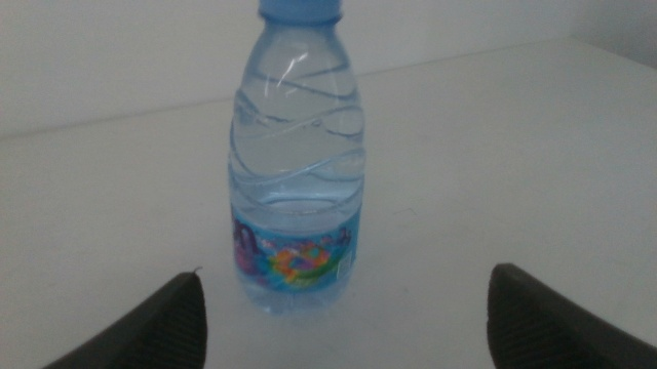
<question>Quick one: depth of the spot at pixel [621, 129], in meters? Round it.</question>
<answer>0.46 m</answer>
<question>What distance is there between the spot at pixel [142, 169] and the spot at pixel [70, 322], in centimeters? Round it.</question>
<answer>14 cm</answer>
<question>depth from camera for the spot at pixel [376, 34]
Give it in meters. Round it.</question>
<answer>0.50 m</answer>
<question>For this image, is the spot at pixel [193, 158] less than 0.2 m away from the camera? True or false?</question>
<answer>false</answer>
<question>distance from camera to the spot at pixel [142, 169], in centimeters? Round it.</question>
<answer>36 cm</answer>
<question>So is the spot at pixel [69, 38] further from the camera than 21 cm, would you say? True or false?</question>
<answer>true</answer>
